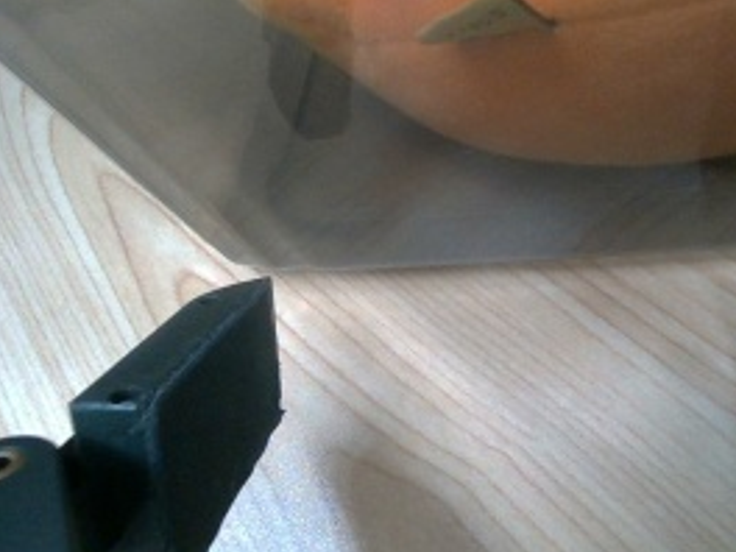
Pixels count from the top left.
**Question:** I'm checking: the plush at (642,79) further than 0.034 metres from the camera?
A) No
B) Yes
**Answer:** B

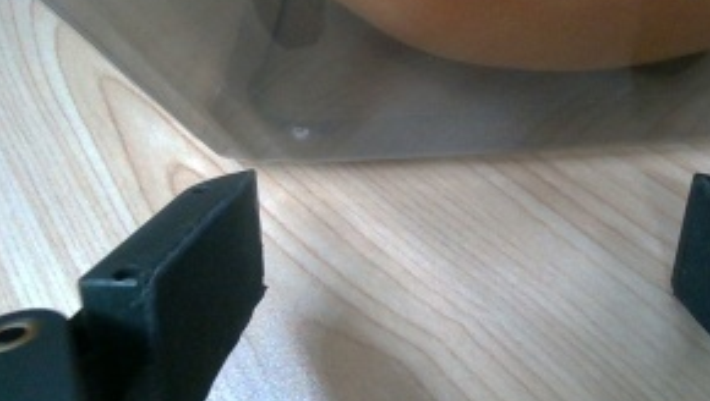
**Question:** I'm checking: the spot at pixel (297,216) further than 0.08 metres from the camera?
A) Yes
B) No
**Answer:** A

